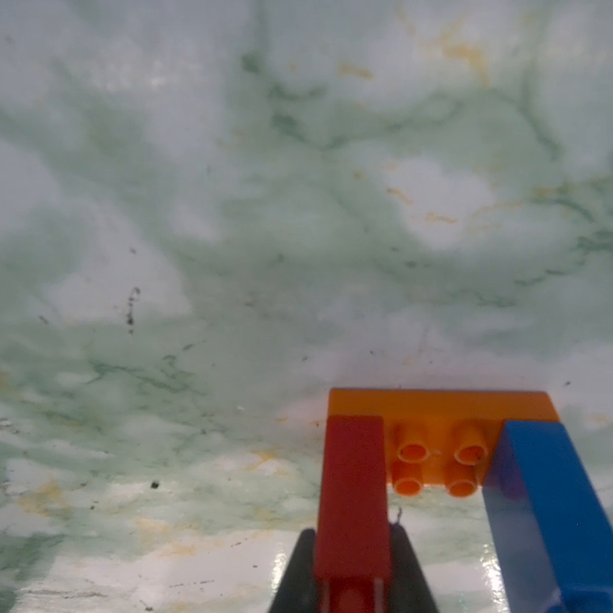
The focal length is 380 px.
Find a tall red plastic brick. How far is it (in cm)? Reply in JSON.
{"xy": [349, 485], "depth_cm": 8.5}
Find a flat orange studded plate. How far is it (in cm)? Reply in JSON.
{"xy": [438, 402], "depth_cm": 10.3}
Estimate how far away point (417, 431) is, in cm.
9.9
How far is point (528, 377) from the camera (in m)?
0.10
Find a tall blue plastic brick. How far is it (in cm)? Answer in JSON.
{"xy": [554, 500], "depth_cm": 8.1}
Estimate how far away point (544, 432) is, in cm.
9.3
